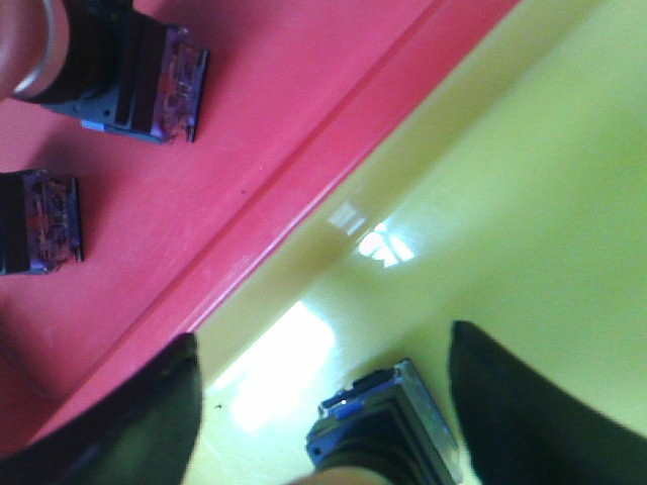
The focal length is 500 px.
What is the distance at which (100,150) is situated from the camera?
0.604ft

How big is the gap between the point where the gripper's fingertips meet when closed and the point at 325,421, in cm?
4.2

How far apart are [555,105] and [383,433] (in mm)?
105

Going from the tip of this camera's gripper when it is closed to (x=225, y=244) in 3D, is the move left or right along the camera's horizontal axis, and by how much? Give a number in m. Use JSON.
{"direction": "left", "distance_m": 0.030}

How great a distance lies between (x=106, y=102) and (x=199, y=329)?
6.9cm

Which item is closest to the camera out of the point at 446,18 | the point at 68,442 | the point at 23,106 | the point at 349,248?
the point at 68,442

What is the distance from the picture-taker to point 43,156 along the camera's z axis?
19.1cm

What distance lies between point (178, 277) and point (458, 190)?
101 millimetres

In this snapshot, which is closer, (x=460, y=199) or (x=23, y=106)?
(x=460, y=199)

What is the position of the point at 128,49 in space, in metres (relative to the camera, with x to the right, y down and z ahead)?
(-0.052, -0.050, 0.137)

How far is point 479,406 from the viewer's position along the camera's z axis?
10.9 centimetres

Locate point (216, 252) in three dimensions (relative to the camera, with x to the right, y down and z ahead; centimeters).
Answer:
(-2.9, 0.6, 14.2)

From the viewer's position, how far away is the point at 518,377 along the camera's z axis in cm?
9.1

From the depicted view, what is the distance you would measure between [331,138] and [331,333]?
0.226ft

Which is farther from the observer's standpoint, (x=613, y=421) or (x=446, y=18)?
(x=446, y=18)

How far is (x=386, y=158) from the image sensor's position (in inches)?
5.37

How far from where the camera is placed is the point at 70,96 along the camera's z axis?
0.422 feet

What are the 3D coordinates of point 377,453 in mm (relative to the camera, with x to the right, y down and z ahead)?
(15, 58, 132)

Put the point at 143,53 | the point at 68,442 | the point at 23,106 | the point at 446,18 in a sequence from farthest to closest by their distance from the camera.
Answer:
1. the point at 23,106
2. the point at 143,53
3. the point at 446,18
4. the point at 68,442

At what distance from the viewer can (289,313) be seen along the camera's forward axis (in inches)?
6.68

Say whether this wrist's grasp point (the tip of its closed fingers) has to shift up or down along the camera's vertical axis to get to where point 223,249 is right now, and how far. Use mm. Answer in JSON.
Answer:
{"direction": "up", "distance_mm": 27}

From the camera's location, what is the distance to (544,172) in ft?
0.479

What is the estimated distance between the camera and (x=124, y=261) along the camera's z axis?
0.184 meters

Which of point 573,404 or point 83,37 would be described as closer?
point 573,404

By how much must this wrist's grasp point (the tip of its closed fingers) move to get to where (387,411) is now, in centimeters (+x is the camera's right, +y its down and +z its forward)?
(1.6, 1.8, 2.1)

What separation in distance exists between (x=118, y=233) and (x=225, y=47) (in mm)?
77

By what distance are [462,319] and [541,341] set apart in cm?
2.3
